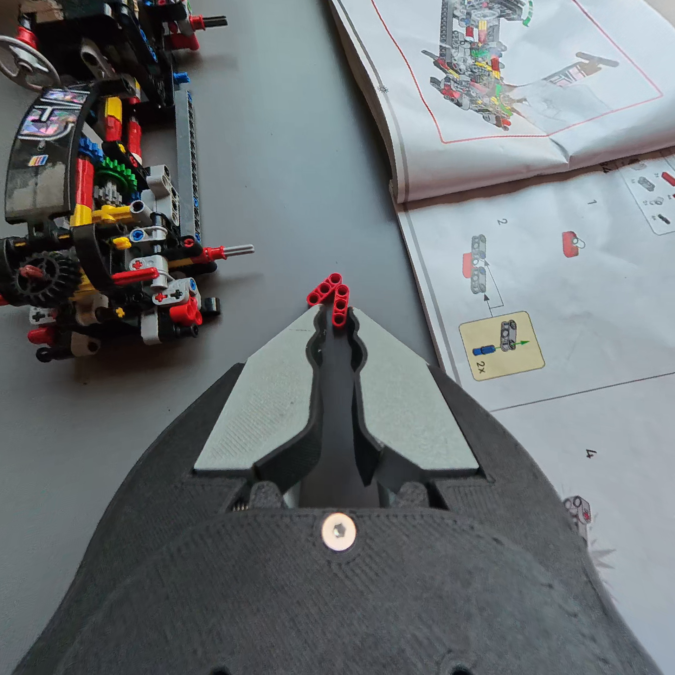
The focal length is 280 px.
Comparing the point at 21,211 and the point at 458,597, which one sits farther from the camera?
the point at 21,211

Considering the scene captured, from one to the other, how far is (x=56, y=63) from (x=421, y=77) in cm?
20.0

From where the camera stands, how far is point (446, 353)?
145 mm

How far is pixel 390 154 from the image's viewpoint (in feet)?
0.510

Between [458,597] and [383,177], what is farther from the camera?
[383,177]

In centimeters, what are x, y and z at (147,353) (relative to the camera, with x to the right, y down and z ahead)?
(-10.1, 0.8, 15.1)

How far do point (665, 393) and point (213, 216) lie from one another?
0.845ft

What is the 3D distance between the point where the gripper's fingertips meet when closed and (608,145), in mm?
180

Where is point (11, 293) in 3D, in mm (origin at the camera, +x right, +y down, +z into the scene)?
(-124, -17, 108)

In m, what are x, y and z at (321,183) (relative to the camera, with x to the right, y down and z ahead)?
(-0.010, -0.094, 0.174)

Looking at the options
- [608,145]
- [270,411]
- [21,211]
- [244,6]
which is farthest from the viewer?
[244,6]

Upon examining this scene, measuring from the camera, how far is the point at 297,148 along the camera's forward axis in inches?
7.07

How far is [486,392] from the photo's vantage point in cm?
14.1

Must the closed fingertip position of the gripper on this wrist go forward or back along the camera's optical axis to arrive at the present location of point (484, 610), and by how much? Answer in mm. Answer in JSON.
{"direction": "back", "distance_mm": 111}

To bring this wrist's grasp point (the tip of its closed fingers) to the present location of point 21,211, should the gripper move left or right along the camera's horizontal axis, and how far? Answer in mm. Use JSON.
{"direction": "left", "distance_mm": 118}

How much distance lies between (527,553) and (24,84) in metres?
0.271

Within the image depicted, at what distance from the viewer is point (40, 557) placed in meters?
0.129

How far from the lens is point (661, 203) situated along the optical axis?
0.162 metres

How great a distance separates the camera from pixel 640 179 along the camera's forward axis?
0.544 feet

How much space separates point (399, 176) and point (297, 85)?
0.360 ft

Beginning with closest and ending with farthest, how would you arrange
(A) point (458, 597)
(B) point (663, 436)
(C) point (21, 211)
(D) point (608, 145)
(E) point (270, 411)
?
(A) point (458, 597) < (E) point (270, 411) < (C) point (21, 211) < (B) point (663, 436) < (D) point (608, 145)

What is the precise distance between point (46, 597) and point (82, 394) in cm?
8.8

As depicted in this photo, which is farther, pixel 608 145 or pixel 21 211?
pixel 608 145

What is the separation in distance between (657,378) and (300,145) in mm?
235

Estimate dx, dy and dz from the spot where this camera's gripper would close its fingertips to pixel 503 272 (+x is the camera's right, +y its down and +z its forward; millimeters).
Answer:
(91, -21, 2)

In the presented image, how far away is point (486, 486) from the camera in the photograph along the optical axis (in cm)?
6.1

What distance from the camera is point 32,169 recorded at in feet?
0.360
